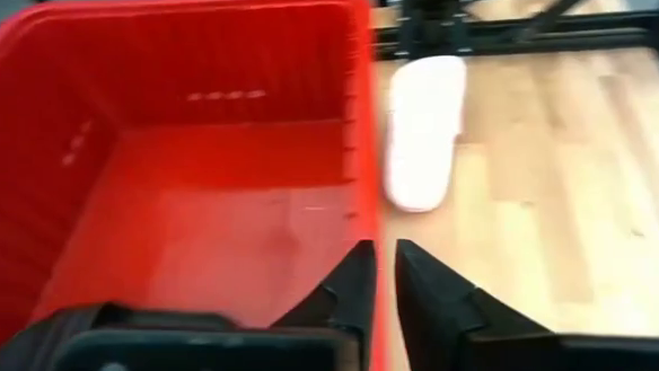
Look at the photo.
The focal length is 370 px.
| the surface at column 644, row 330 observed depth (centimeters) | 35.4 |
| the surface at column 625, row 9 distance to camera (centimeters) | 65.5 |
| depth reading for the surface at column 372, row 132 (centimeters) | 30.4 |
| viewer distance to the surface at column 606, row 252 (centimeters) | 40.8 |
